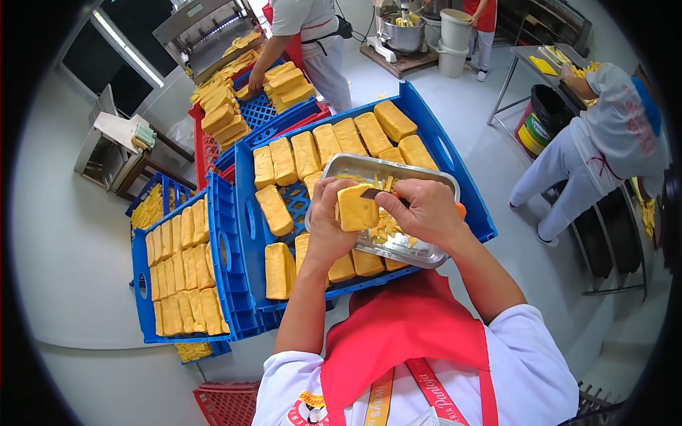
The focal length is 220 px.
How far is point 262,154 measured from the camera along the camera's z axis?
599 mm

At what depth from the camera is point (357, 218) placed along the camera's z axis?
1.013 feet

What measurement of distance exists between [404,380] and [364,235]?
12.24 inches

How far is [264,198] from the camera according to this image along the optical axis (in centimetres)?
55.2

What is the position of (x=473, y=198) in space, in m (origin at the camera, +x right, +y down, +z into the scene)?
(0.274, -0.044, 0.411)

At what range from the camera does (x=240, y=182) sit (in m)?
0.533

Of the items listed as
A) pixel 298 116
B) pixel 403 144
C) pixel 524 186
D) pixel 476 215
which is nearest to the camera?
pixel 476 215

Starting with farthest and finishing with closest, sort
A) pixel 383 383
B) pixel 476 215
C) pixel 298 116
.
1. pixel 298 116
2. pixel 476 215
3. pixel 383 383

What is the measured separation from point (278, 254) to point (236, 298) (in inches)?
8.10

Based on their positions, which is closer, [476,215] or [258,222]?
[476,215]

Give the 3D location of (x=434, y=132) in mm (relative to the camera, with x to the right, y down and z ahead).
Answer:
(226, -224, 499)

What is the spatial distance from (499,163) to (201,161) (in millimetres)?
2062

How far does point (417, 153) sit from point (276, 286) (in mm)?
472

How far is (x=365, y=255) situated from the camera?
45.9cm

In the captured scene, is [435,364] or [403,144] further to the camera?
[403,144]

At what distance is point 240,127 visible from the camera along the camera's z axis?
73.0 centimetres

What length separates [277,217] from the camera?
0.524 metres

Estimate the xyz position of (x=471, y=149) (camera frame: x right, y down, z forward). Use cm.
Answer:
(103.6, -57.5, 153.4)

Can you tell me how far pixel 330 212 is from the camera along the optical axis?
1.041 ft

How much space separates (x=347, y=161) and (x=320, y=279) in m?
0.297

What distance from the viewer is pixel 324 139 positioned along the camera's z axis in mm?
577

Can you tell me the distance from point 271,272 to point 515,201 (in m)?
1.576
